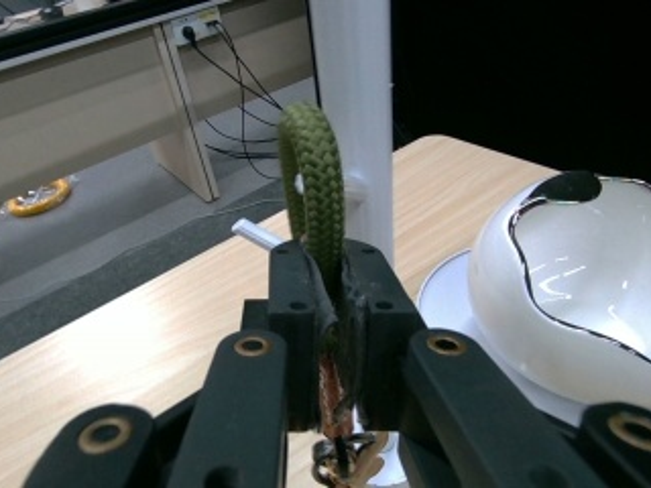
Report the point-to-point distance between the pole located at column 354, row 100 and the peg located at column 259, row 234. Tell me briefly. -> Around 0.08 metres.
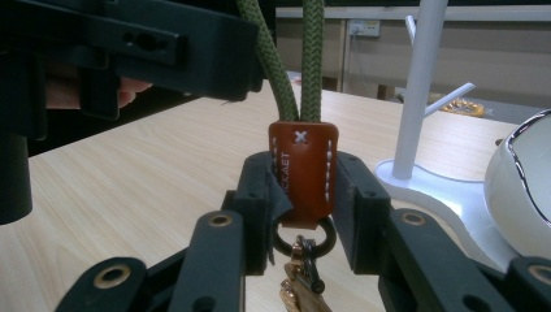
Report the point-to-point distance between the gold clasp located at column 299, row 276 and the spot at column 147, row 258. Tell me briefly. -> Around 0.20 metres.
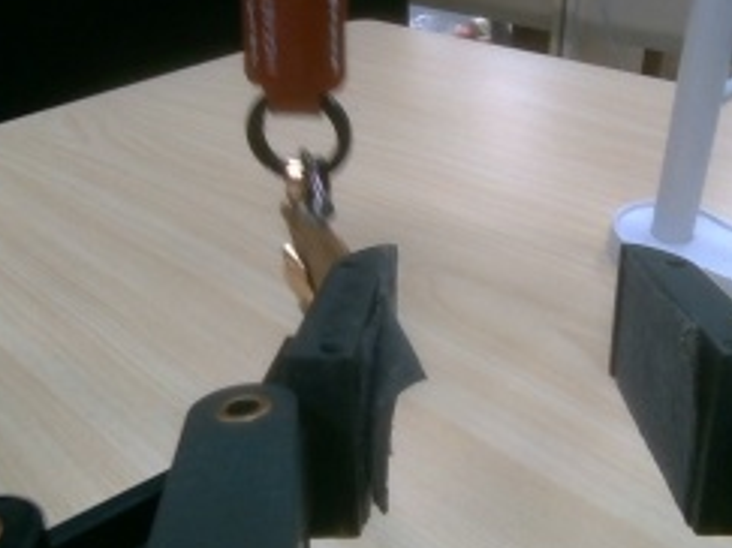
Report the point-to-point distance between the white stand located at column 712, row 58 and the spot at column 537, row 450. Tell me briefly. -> Around 0.17 metres.
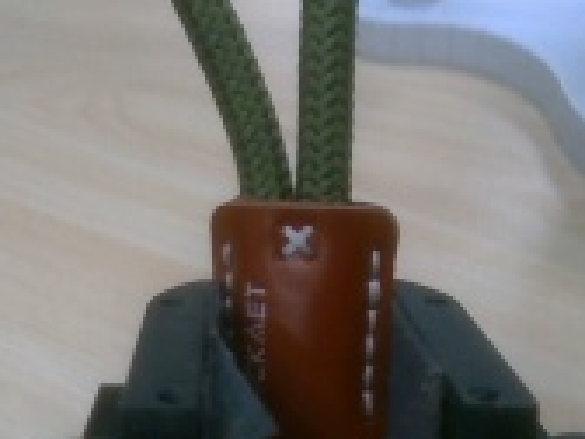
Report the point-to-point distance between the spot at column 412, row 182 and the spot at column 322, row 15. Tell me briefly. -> Around 0.15 metres.
